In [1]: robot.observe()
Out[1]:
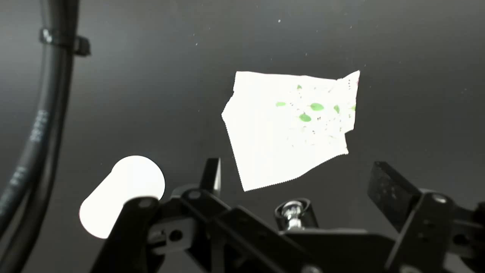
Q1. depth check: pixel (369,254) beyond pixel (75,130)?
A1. no

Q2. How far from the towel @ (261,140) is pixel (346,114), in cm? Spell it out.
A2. thirteen centimetres

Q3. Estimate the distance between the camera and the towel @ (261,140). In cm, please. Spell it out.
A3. forty-three centimetres

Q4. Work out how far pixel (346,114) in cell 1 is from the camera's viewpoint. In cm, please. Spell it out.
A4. forty-two centimetres

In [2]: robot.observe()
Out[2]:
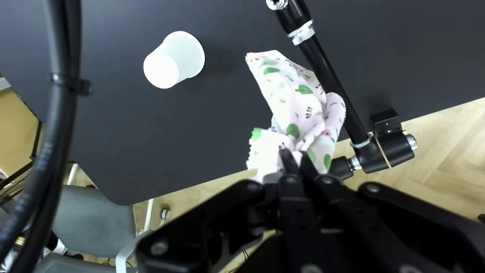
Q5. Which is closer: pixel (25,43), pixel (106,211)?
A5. pixel (25,43)

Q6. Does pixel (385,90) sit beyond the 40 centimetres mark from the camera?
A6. yes

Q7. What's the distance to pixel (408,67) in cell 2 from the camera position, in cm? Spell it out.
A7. fifty centimetres

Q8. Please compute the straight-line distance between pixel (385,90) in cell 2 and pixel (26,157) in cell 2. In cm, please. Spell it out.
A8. one hundred eighty-two centimetres

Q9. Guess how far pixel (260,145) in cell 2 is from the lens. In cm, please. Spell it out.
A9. nineteen centimetres

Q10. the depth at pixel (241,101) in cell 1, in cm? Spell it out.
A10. forty-two centimetres

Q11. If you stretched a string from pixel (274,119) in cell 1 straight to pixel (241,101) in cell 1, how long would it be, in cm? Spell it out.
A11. six centimetres

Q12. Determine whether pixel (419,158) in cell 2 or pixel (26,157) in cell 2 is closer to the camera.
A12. pixel (419,158) in cell 2

